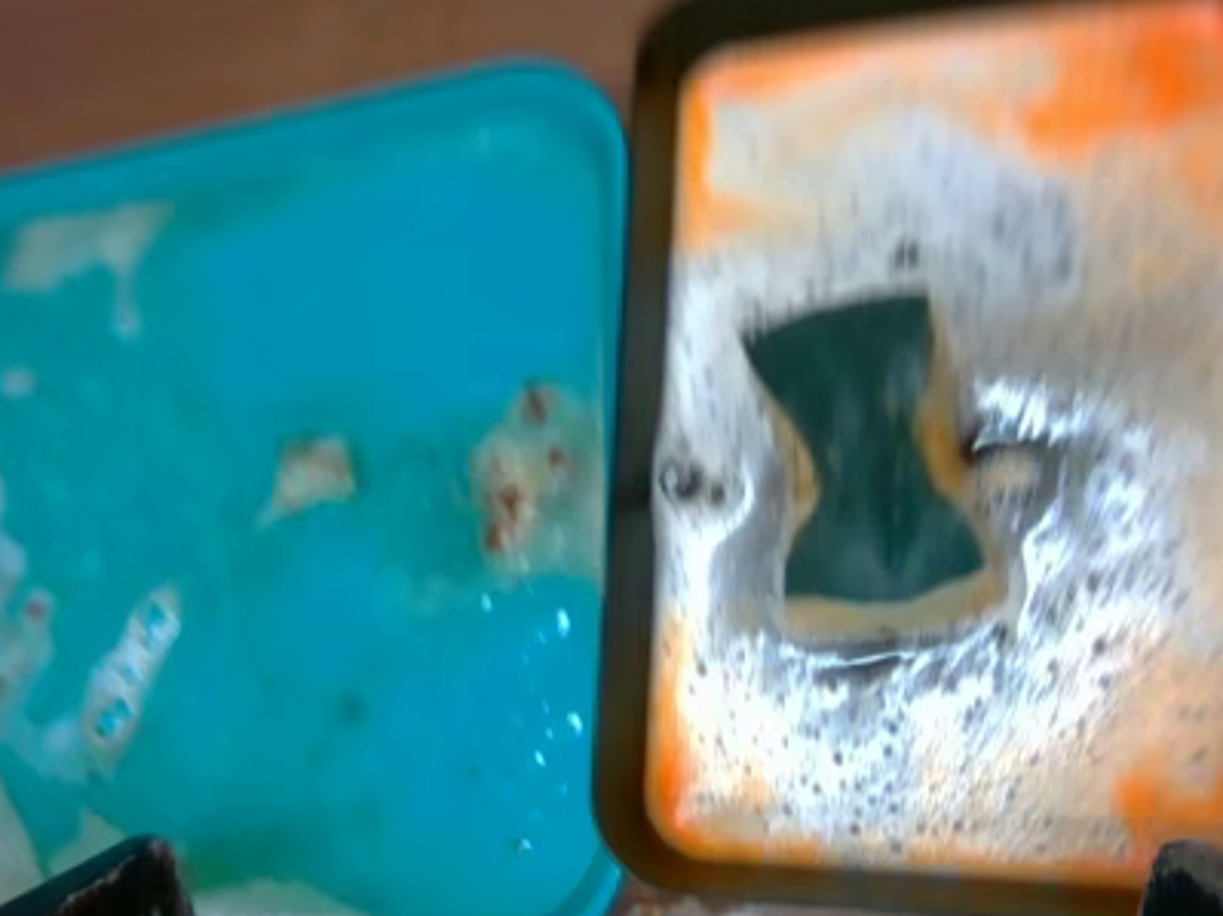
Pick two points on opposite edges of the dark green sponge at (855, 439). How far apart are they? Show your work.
Physical span ≈ 8.4 cm
Endpoints: (827, 310), (891, 604)
Apparent span = √((891 - 827)² + (604 - 310)²) = 301 px
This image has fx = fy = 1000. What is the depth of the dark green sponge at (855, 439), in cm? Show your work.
Distance = focal length × physical span / apparent span = 1000 × 8.4 / 301 = 27.9 cm
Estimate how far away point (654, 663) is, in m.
0.290
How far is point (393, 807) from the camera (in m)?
0.311
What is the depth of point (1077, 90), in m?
0.296
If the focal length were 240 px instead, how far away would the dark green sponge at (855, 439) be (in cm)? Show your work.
Distance = focal length × physical span / apparent span = 240 × 8.4 / 301 = 6.7 cm
